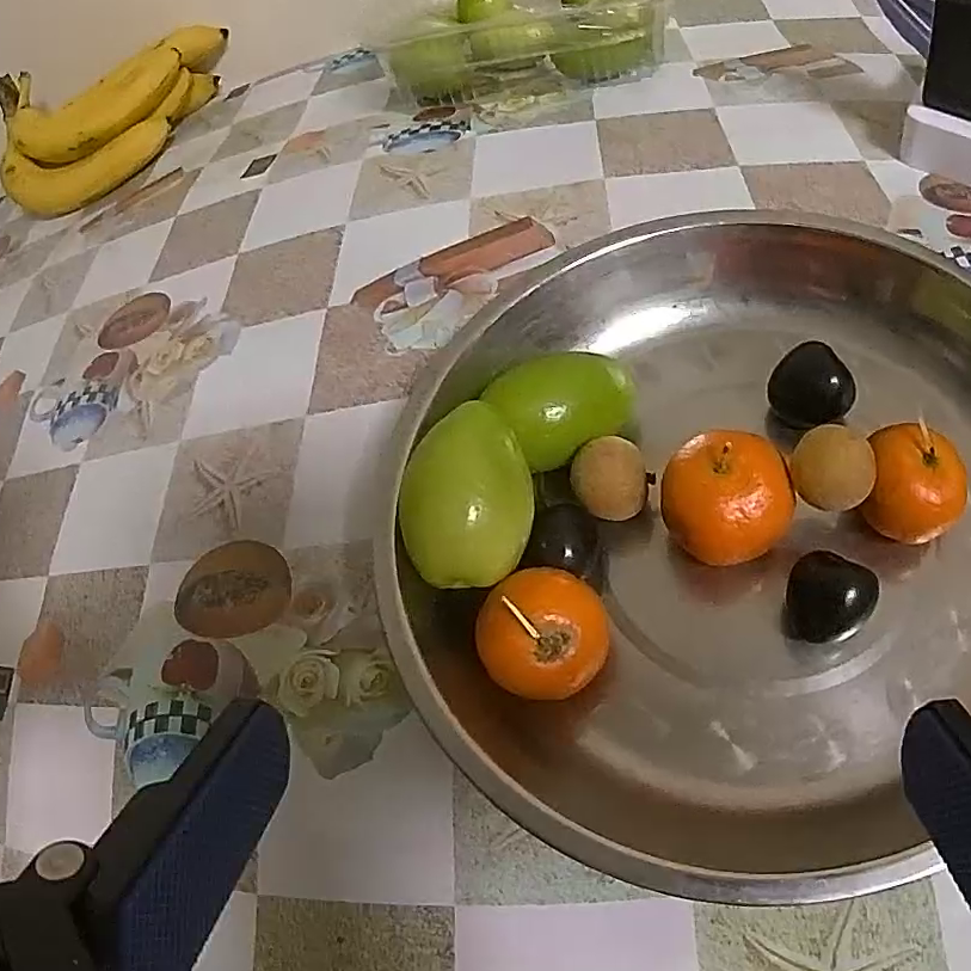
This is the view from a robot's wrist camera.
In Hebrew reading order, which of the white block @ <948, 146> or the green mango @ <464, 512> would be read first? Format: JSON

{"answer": "the white block"}

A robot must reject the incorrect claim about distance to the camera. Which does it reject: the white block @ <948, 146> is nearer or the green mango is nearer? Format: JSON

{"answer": "the white block is nearer"}

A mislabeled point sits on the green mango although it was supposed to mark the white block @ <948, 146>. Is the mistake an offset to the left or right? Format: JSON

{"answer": "left"}

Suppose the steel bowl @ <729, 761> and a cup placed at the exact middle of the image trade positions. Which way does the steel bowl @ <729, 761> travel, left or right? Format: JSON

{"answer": "left"}

